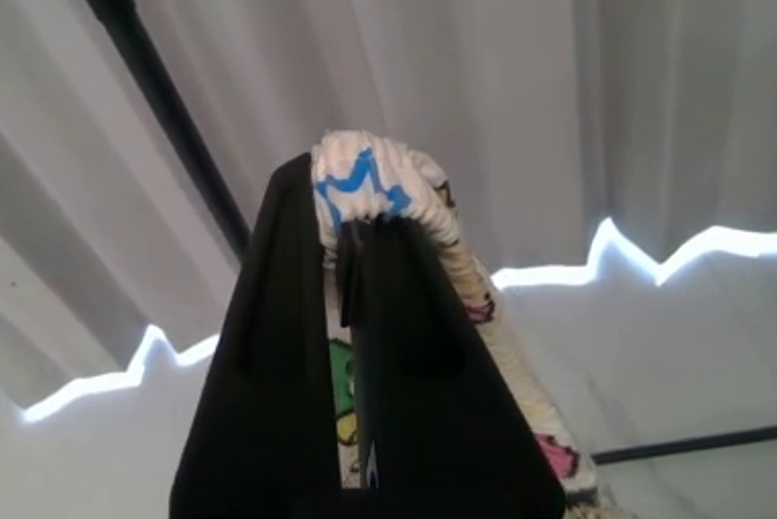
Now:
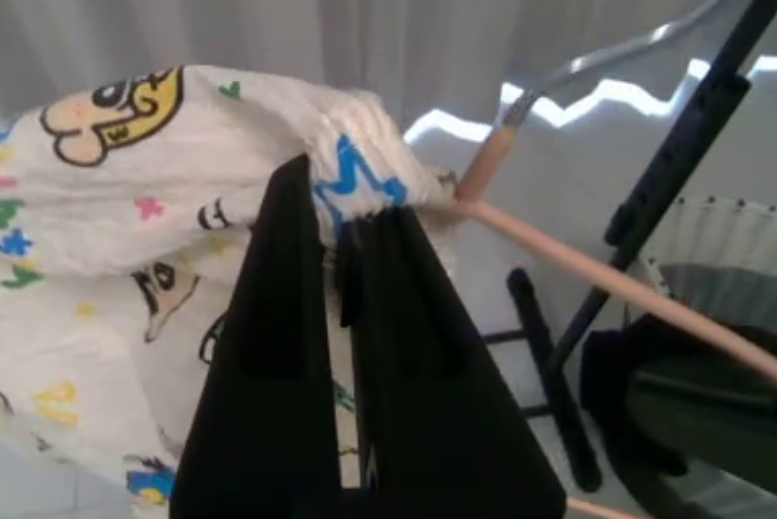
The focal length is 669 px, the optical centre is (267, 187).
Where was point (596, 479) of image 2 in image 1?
out of view
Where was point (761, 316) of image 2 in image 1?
out of view
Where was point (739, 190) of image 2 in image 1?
out of view
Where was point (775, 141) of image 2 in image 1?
out of view
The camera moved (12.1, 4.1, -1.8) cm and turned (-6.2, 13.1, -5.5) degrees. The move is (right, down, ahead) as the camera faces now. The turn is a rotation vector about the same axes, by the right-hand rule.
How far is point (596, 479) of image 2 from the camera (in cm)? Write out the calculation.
Same point in image 1: out of view, so can't triangulate
Depth ~ 108.0 cm
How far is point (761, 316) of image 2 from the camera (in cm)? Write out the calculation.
Same point in image 1: out of view, so can't triangulate
Depth ~ 102.5 cm
